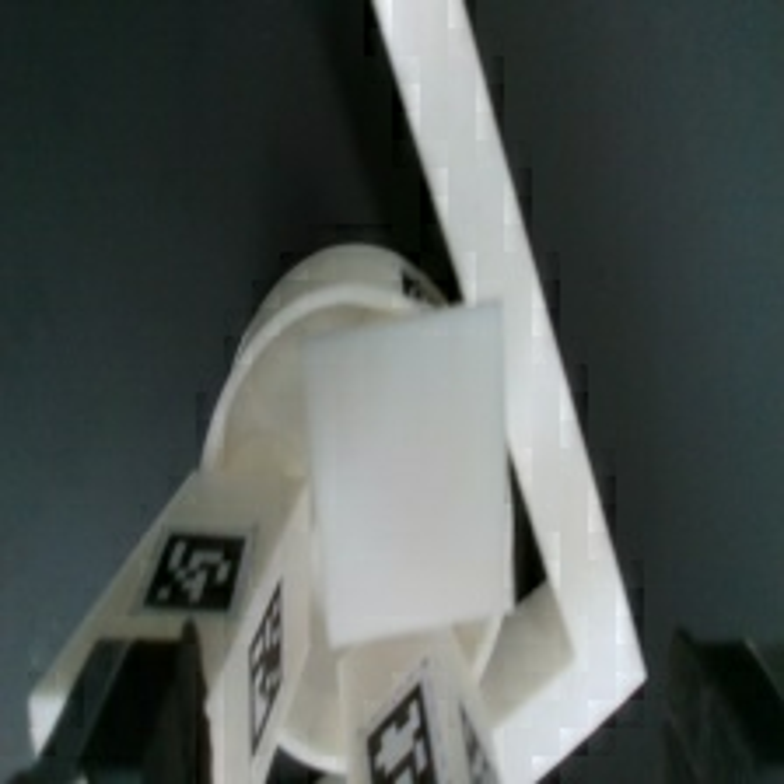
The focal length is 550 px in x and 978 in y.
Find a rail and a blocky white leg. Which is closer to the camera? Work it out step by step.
Rail: pixel (474, 176), depth ≈ 15.6 cm
Blocky white leg: pixel (393, 491), depth ≈ 9.6 cm
Depths: 9.6 < 15.6
Closer: blocky white leg
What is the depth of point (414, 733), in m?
0.15
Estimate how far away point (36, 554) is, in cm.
20.2
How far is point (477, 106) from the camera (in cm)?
15.2
